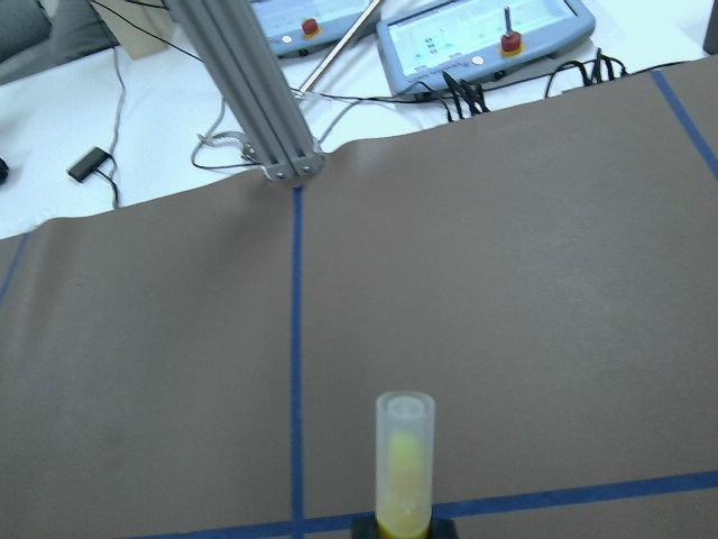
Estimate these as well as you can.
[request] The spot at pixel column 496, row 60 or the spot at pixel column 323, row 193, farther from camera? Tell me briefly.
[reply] Farther: the spot at pixel column 496, row 60
